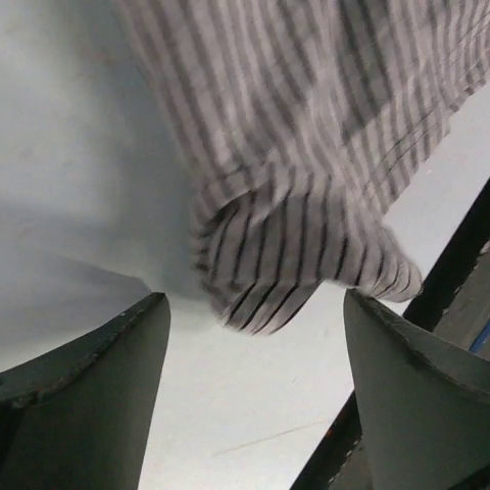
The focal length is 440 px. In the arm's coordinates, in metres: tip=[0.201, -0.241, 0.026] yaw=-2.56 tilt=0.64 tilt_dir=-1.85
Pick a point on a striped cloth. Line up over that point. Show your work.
Striped cloth: pixel (312, 89)
Where the gripper would land: (252, 301)
Gap right in the picture ≈ 0.018 m
Gap up in the picture ≈ 0.068 m
Picture right, in the arm's axes = (cos(yaw), sin(yaw)) = (cos(-2.56), sin(-2.56)) = (-0.836, -0.549)
Picture up, in the arm's axes = (-sin(yaw), cos(yaw)) = (0.549, -0.836)
Move = gap right * picture right + gap up * picture up = 0.018 * (-0.836, -0.549) + 0.068 * (0.549, -0.836) = (0.022, -0.067) m
Target = tip + move = (0.201, -0.241) + (0.022, -0.067) = (0.223, -0.308) m
Distance to move = sqrt(0.022^2 + (-0.067)^2) = 0.071 m
Lined up to begin with (within 0.02 m)? 0.071 >= 0.02, so no
